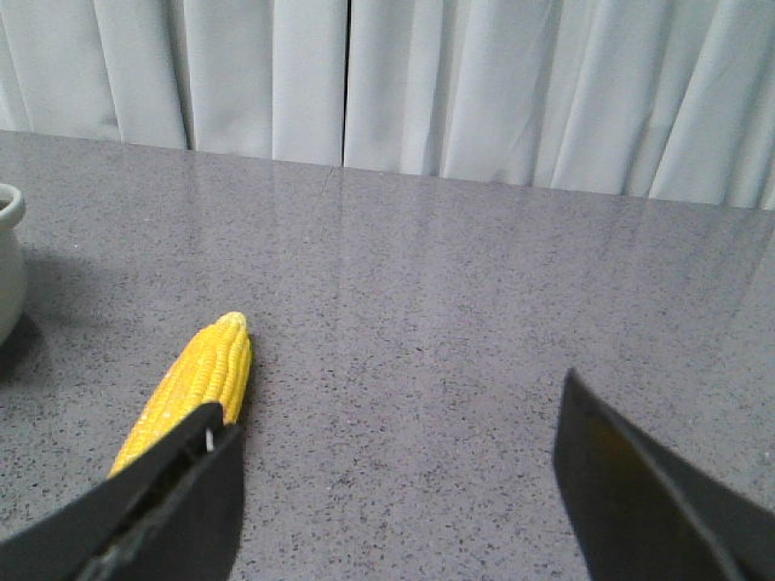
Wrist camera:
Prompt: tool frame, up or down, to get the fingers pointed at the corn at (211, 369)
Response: down

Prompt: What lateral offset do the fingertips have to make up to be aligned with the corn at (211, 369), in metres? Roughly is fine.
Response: left 0.11m

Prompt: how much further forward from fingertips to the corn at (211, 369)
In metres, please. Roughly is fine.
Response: approximately 0.21m

